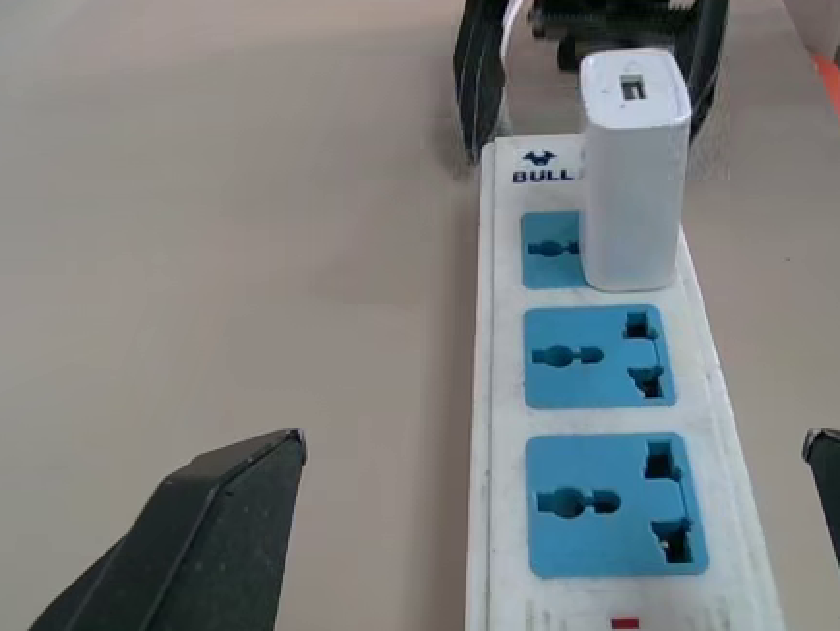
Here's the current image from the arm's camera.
**What is the true length of the white charger seen at (631,167), not its size in pixels? Answer in inches. No need to be exact. Answer in a sentence.**
It measures roughly 2 inches.

**Is the breadth of the white charger seen at (631,167) smaller than 2 inches? True or false?**
true

